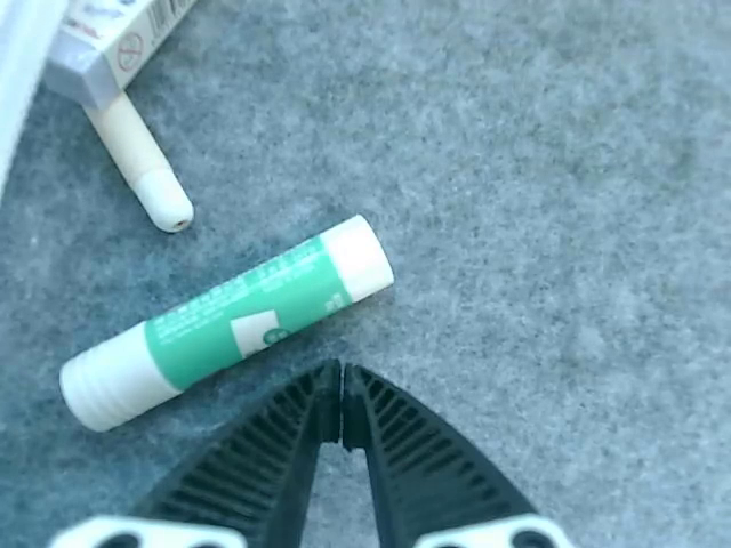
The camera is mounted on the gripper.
<question>How much is the distance from the spot at (27, 472) to the white pen @ (137, 170)?</question>
<answer>~3.3 inches</answer>
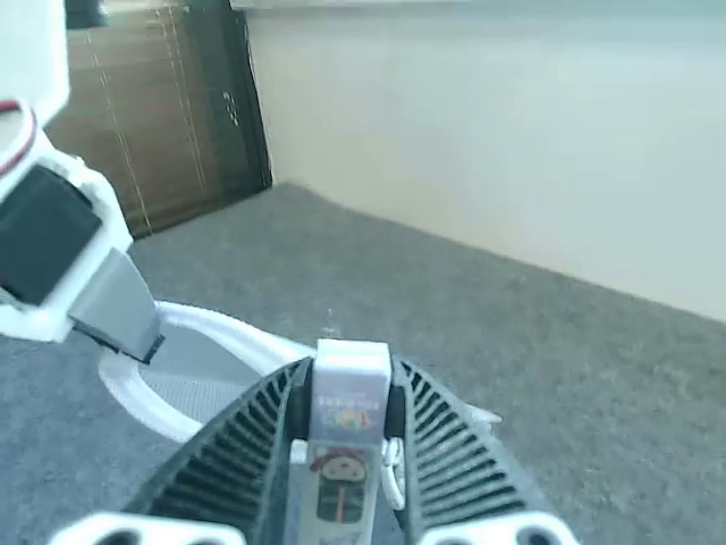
<question>How much is the distance from the white block @ (344, 427) to the spot at (258, 90)?</question>
<answer>~25.9 inches</answer>
